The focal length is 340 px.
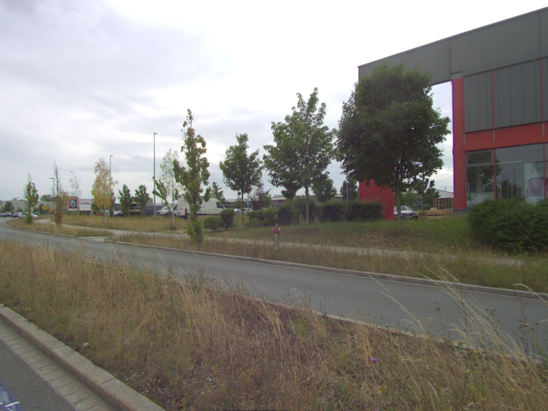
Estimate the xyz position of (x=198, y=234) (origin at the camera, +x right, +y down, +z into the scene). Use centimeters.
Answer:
(-346, 130, 1539)

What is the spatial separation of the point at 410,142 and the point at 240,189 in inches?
455

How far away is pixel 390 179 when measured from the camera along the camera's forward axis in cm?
1685

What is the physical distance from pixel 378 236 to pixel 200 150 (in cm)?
940

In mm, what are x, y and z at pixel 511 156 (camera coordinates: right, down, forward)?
(16529, -3359, 24851)

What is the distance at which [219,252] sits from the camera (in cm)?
1286

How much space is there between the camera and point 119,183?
3776 centimetres

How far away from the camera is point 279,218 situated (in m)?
25.8

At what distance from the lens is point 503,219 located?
503 inches

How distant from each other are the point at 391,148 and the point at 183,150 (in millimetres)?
9222

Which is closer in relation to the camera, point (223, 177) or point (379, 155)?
point (379, 155)

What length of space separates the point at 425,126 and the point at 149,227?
24.2m

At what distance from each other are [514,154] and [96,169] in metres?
38.2

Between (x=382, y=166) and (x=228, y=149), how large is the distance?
36.5 feet

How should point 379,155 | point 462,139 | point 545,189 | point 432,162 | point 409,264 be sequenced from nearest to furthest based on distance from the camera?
point 409,264
point 432,162
point 379,155
point 545,189
point 462,139

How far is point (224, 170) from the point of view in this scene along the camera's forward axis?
22678mm

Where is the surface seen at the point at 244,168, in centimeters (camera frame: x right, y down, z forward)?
(-201, -241, 2277)

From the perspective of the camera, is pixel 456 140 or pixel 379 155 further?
pixel 456 140

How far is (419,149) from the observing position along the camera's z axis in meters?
15.7

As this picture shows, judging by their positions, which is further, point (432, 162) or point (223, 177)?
point (223, 177)

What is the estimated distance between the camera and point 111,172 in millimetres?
37090

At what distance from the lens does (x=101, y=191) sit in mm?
36635

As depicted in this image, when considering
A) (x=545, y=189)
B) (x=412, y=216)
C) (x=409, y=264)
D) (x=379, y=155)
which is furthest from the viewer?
(x=412, y=216)
